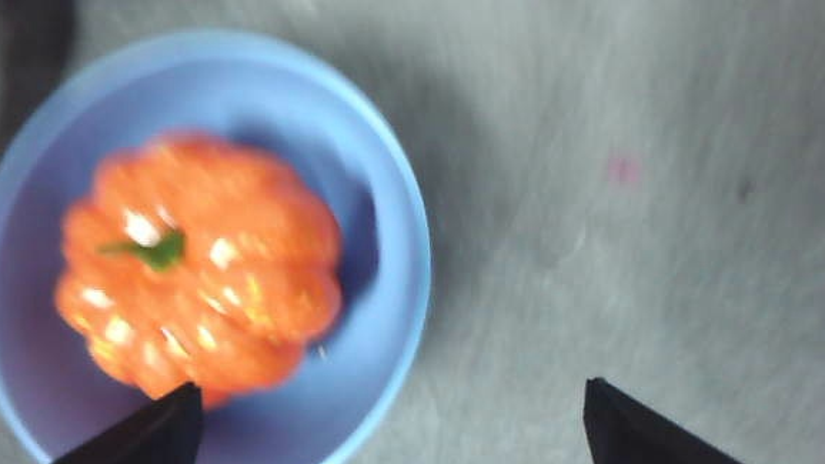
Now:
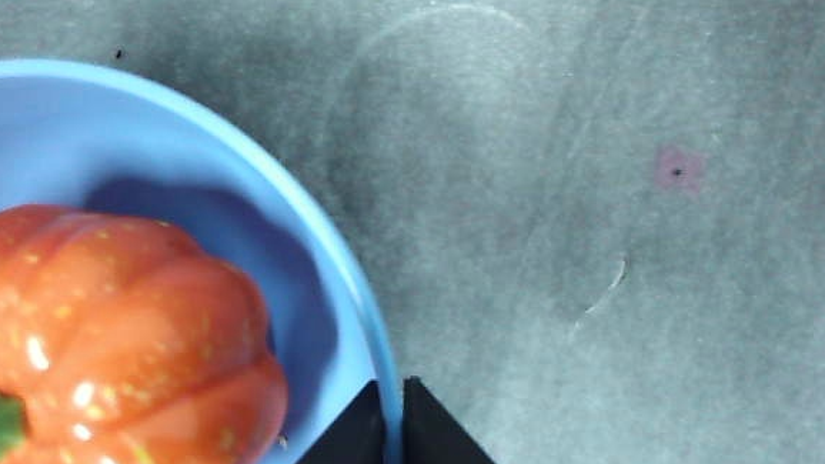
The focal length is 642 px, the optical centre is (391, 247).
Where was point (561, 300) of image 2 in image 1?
[539, 256]
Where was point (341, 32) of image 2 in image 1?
[388, 64]
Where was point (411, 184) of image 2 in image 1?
[433, 172]
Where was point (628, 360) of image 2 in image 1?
[587, 300]
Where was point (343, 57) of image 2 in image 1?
[388, 82]
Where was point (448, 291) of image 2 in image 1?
[457, 249]
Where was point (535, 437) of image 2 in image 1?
[518, 357]
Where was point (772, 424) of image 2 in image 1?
[690, 348]
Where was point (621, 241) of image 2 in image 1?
[583, 215]
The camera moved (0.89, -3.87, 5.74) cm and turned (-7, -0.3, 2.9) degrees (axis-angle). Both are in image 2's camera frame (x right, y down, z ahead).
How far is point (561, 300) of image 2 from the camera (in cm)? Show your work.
Same point in image 1: (539, 256)
Lens distortion: small
With the camera's turn undone = (539, 256) rotated by (7, 0.3, -2.9) degrees = (542, 170)
Shift in y = 170 - 300 = -130 px
Pixels from centre = 170 - 247 = -77 px
Depth = (focal length * move down - pixels from centre * move ahead) / shift = (642 * (-3.87) - (-77) * 5.74) / (-130) = (-2484.54 - (-441.98)) / (-130) = -2042.56 / (-130) = 15.7 cm
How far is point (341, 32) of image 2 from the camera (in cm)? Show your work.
Same point in image 1: (388, 64)
Lens distortion: small
With the camera's turn undone = (388, 64) rotated by (7, 0.3, -2.9) degrees = (380, -24)
Shift in y = -24 - 32 = -56 px
Pixels from centre = -24 - 247 = -271 px
Depth = (focal length * move down - pixels from centre * move ahead) / shift = (642 * (-3.87) - (-271) * 5.74) / (-56) = (-2484.54 - (-1555.54)) / (-56) = -929 / (-56) = 16.6 cm
